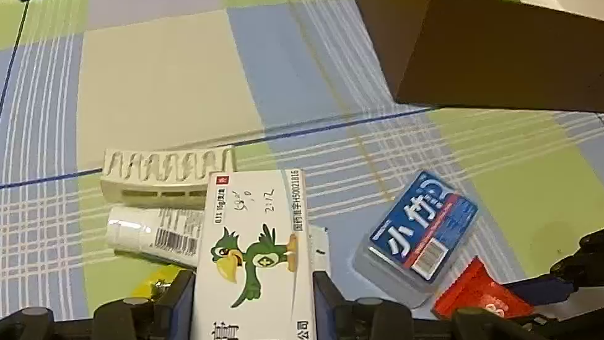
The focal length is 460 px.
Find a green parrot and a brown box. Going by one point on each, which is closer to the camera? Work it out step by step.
Green parrot: at (264, 252), depth ≈ 15.1 cm
Brown box: at (584, 43), depth ≈ 32.5 cm
Comparison: 15.1 < 32.5
Closer: green parrot
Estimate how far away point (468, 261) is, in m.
0.298
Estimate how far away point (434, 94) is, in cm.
38.0
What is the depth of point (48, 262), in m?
0.281
